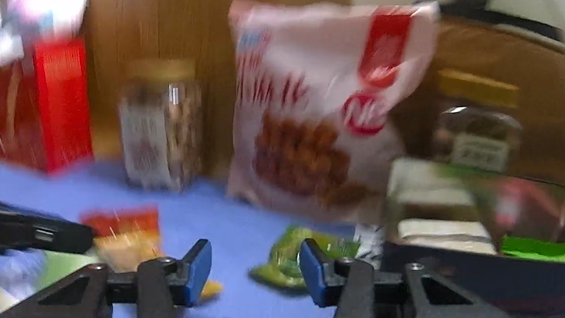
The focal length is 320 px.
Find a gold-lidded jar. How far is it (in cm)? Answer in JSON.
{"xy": [160, 106], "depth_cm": 35.4}
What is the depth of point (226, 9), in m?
0.373
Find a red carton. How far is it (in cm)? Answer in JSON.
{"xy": [40, 118], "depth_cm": 38.0}
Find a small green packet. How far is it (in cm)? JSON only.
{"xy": [282, 273], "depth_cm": 23.6}
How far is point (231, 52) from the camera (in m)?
0.390
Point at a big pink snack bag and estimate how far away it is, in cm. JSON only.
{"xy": [322, 74], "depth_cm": 29.6}
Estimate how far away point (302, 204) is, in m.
0.322
